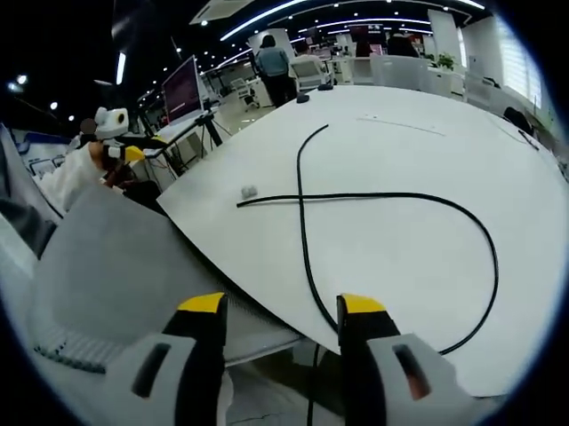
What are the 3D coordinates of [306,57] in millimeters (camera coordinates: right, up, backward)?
(287, 2101, -1840)

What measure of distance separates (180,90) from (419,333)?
953mm

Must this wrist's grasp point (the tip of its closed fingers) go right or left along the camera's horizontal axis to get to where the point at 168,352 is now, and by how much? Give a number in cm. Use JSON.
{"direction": "left", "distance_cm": 4.8}

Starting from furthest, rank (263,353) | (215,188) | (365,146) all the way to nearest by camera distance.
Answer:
(215,188), (365,146), (263,353)

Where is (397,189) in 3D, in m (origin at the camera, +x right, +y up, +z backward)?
(0.193, 0.042, -0.277)

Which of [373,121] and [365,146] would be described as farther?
[373,121]

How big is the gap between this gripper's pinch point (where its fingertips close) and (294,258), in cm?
12.5

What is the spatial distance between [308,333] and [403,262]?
14.3 centimetres

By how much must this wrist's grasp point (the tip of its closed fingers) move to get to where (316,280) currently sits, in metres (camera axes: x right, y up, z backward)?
(0.036, -0.021, -0.094)

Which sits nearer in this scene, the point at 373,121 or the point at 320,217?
the point at 320,217

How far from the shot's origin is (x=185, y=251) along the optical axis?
33.0cm

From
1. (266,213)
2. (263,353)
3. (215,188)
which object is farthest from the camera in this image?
(215,188)

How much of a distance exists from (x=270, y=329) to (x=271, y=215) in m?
0.191

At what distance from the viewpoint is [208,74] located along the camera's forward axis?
4296mm

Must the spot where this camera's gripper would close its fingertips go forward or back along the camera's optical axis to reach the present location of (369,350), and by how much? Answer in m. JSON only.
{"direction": "back", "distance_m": 0.075}

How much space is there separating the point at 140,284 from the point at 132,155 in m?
0.256

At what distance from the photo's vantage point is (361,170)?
1.099ft

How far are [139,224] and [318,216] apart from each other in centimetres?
34.5

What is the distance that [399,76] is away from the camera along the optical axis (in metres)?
0.829

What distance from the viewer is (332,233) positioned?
0.855 ft

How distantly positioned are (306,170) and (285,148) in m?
0.135

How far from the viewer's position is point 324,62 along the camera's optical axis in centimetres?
234.3

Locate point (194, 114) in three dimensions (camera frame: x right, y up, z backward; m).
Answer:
(-0.343, 0.380, -0.577)

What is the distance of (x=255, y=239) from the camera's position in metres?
0.296

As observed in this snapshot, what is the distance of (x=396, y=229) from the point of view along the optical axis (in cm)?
23.0

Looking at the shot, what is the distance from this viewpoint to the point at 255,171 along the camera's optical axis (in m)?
0.440

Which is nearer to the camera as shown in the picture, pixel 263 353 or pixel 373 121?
pixel 263 353
